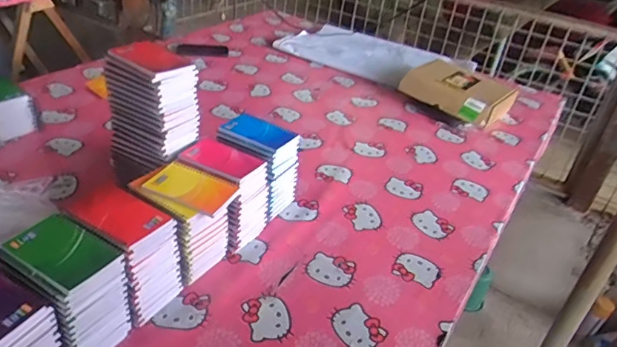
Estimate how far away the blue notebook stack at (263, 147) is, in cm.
94.6
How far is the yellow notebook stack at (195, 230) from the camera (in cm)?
80.0
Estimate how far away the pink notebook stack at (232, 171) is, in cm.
87.1
